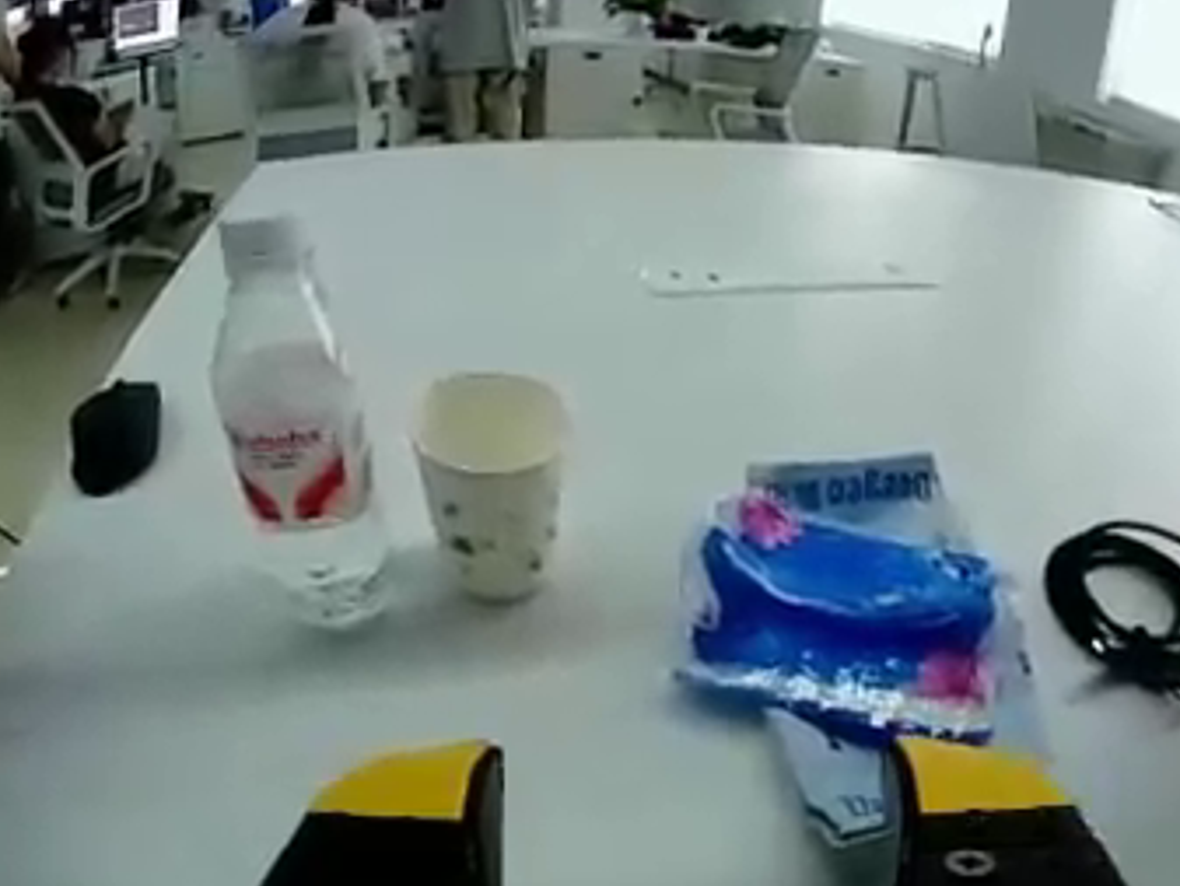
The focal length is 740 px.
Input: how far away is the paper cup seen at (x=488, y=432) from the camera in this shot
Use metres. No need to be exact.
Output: 0.31 m
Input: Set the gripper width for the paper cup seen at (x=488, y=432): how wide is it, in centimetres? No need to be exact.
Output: 5 cm
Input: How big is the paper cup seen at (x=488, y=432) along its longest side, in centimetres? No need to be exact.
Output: 10 cm
